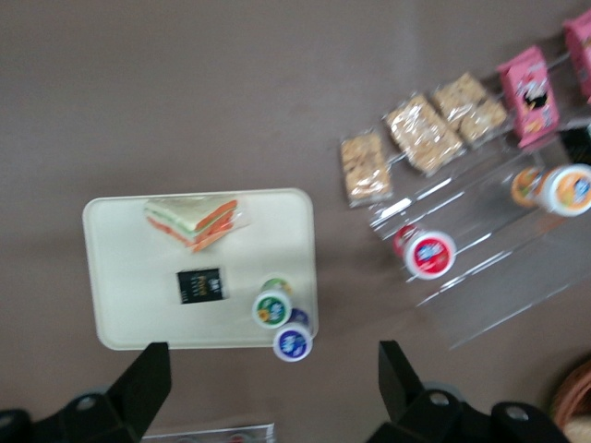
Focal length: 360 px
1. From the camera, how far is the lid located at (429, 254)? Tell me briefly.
The distance from the camera to the lid located at (429, 254) is 41.2 cm.
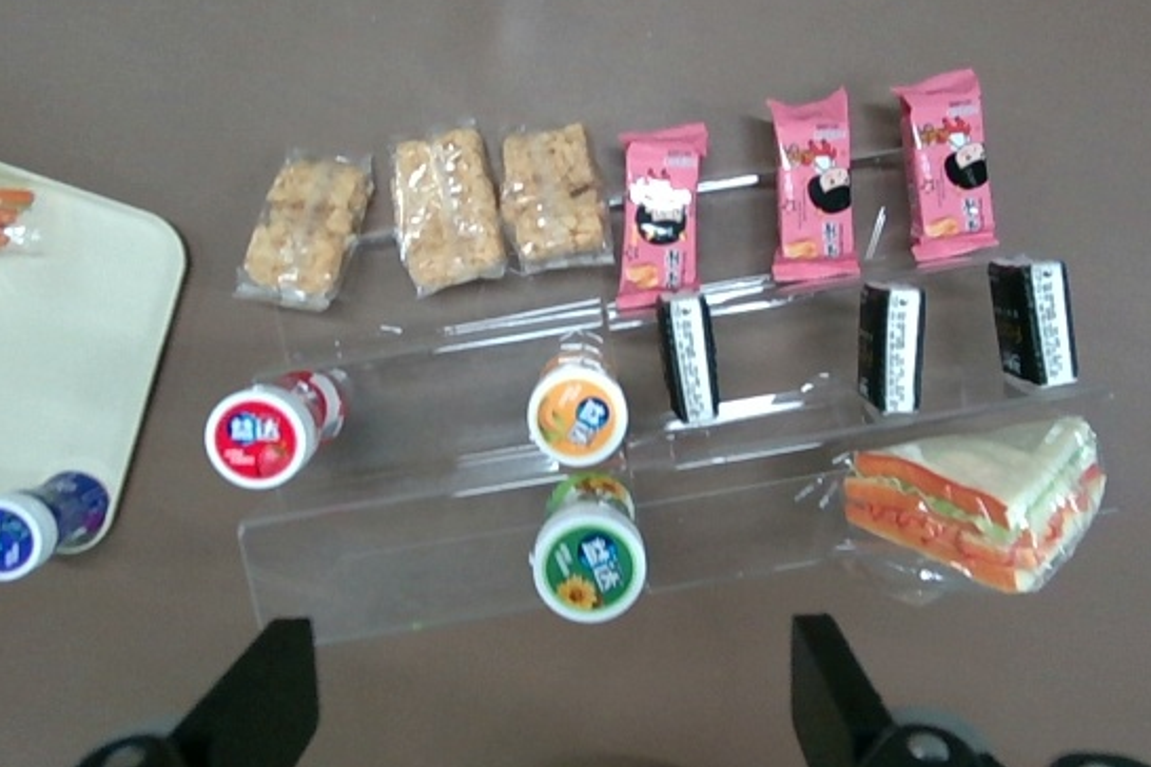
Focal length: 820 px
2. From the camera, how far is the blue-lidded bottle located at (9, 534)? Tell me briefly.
The distance from the camera to the blue-lidded bottle located at (9, 534) is 53.1 cm.
